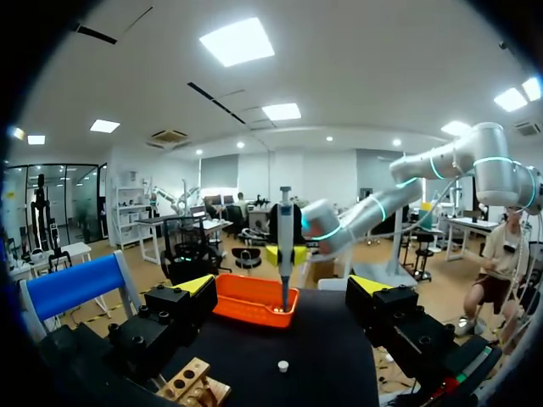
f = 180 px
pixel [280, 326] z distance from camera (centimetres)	44.9
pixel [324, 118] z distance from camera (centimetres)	312.5
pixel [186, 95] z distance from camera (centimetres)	190.5
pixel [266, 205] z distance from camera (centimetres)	505.0
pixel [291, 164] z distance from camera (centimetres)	521.8
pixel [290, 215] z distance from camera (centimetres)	27.6
